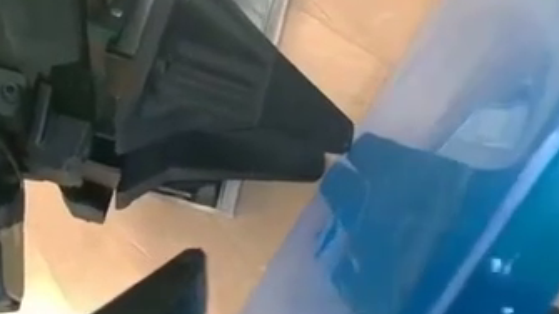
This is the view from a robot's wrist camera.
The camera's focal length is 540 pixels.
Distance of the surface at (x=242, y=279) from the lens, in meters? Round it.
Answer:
Estimated at 0.22 m.
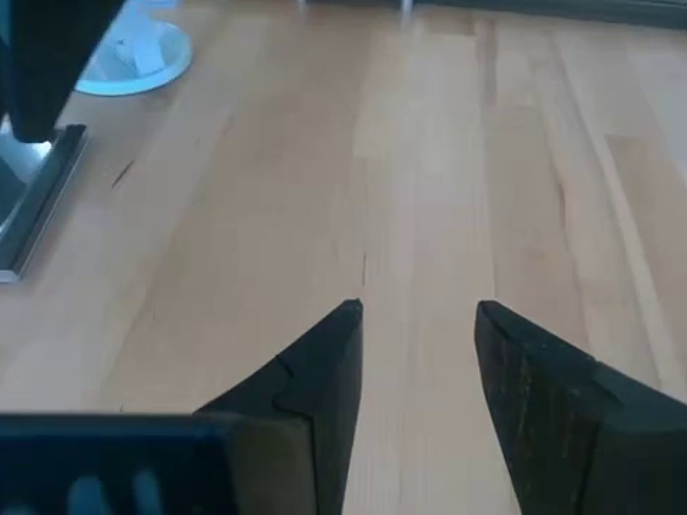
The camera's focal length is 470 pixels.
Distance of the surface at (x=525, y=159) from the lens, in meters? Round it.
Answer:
Estimated at 0.33 m.
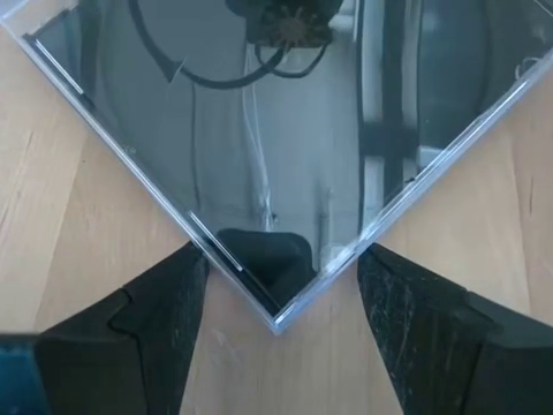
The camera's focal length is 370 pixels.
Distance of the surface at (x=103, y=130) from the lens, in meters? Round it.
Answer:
Estimated at 0.10 m.
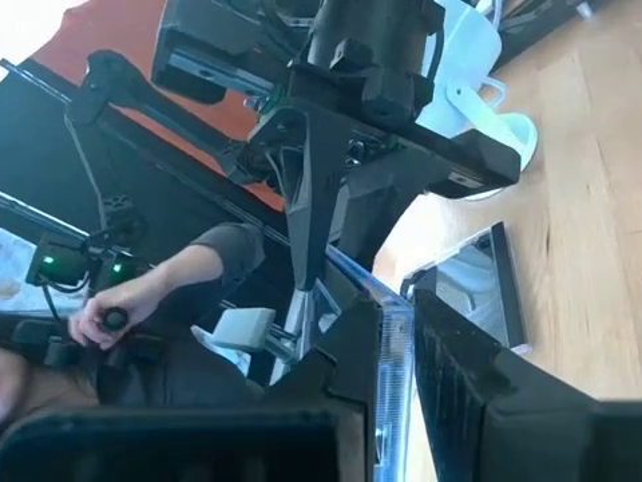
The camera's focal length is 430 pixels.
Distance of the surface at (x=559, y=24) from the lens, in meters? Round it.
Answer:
Estimated at 0.47 m.
